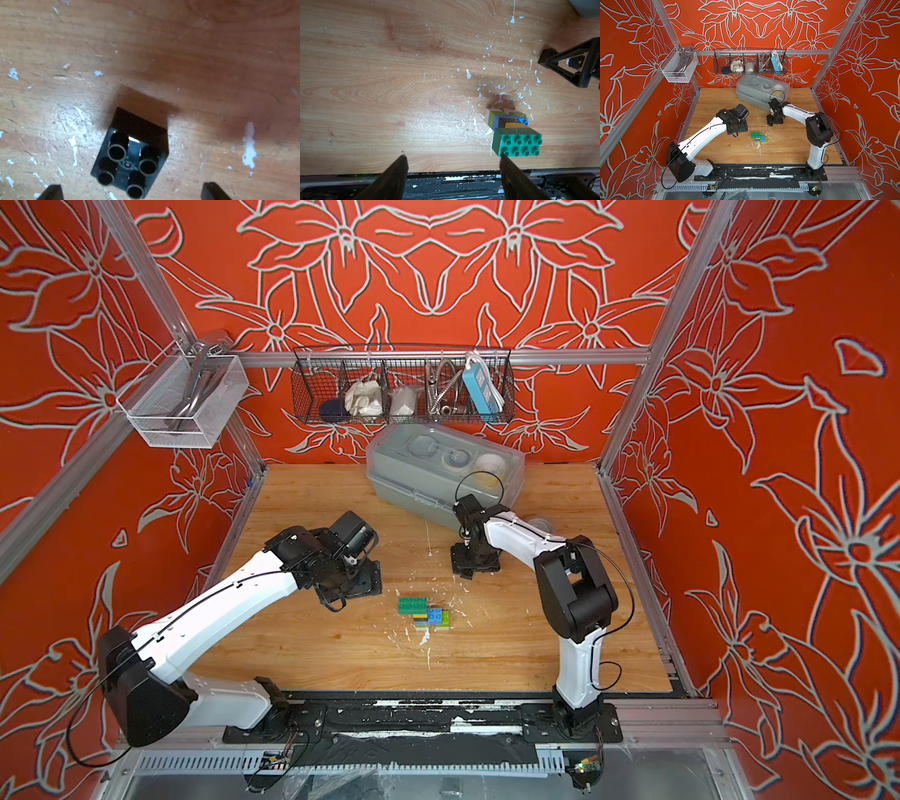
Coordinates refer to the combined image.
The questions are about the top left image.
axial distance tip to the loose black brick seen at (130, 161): 1.1 centimeters
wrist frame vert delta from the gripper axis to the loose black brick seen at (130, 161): up: 0.7 centimeters
